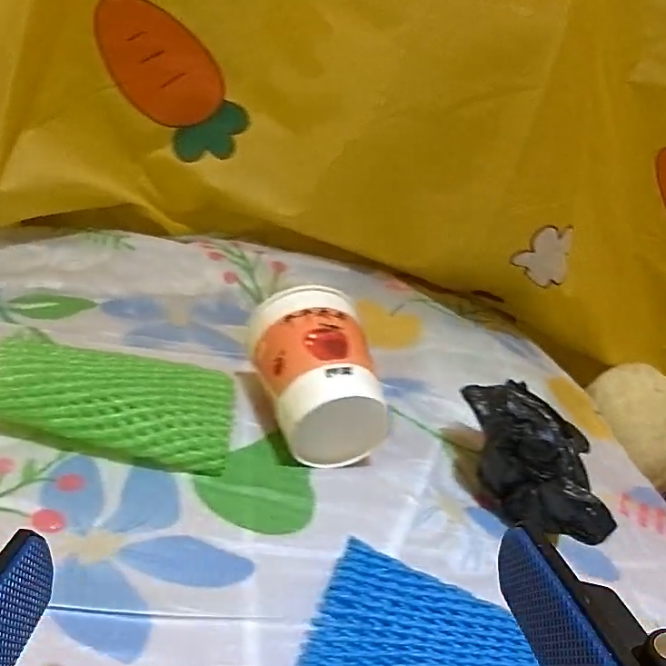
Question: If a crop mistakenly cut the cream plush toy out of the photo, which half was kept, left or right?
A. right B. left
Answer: B

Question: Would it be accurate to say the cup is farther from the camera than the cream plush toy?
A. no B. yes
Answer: A

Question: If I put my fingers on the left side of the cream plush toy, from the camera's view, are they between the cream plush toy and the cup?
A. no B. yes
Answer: B

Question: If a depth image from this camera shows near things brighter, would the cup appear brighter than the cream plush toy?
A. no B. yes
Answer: B

